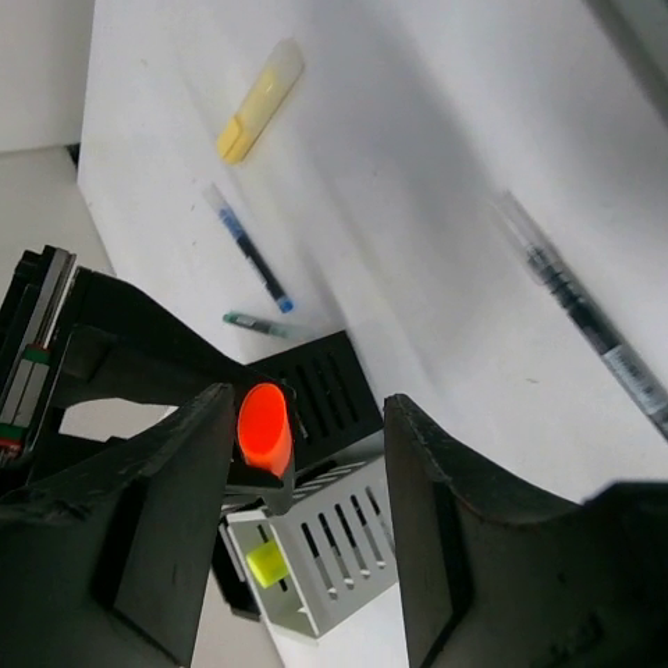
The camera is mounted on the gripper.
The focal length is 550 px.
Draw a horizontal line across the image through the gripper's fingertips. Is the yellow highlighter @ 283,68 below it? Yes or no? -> no
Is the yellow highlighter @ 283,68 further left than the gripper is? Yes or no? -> yes
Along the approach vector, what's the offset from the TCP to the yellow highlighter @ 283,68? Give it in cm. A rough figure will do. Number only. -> 27
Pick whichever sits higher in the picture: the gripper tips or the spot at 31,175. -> the spot at 31,175
